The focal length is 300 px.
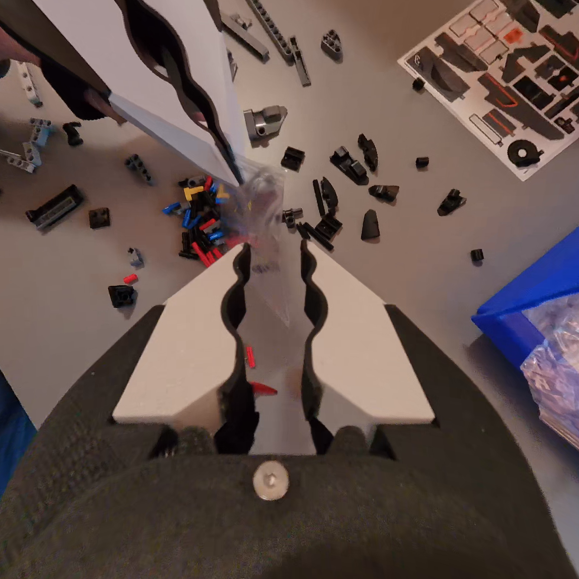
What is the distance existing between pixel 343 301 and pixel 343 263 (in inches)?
6.03

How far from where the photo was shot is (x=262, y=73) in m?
0.265

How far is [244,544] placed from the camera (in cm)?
4.4

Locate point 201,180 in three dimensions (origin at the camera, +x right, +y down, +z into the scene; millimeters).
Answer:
(-77, -95, 250)

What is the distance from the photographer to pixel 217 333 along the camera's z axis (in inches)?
3.25

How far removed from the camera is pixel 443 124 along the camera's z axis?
25.6 cm

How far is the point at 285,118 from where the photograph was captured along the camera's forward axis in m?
0.260

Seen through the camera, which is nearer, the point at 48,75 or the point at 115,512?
the point at 115,512

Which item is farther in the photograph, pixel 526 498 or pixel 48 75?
pixel 48 75

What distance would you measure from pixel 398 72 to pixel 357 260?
17.6cm

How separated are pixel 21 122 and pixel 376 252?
350mm

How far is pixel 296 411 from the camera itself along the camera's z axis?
0.765ft

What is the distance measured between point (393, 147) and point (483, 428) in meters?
0.247

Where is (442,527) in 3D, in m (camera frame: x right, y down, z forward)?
(0.023, 0.035, 0.048)

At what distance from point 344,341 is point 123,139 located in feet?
0.945

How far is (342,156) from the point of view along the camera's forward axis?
0.247 meters

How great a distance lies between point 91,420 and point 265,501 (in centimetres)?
3.9

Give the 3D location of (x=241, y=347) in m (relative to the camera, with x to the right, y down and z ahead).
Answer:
(-0.013, 0.015, 0.080)

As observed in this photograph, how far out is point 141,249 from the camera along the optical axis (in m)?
0.249

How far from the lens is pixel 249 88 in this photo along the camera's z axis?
0.864 feet
